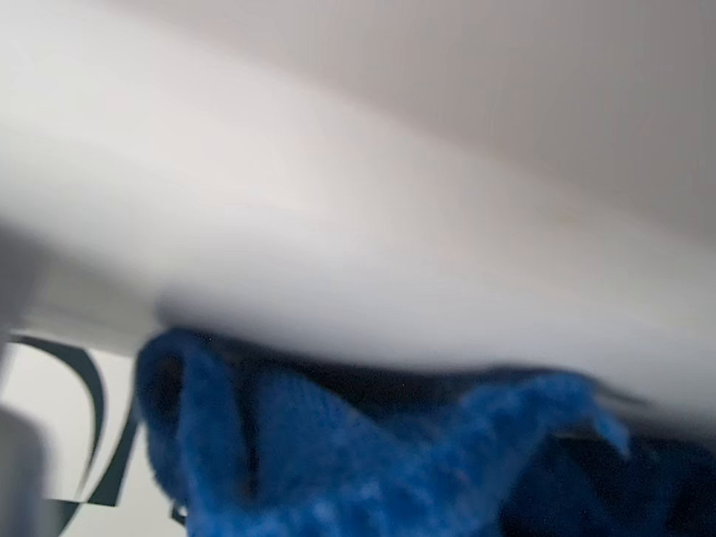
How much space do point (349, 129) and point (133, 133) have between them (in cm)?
1.7

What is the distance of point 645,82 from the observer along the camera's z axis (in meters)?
0.045

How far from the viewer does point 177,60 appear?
0.112ft

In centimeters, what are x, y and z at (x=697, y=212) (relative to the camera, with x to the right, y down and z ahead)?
(2.9, -0.5, 4.3)

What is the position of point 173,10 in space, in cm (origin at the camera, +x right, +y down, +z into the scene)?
(-1.3, -1.7, 3.3)

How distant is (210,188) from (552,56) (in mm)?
30

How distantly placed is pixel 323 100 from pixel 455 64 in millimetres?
11

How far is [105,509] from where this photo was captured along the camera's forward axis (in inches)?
16.26

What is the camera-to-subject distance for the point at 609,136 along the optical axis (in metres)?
0.042

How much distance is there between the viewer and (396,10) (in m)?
0.038

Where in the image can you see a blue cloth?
(347, 497)

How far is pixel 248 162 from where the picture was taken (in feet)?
0.127

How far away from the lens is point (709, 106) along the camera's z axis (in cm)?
4.7

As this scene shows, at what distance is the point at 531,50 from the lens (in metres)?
0.041
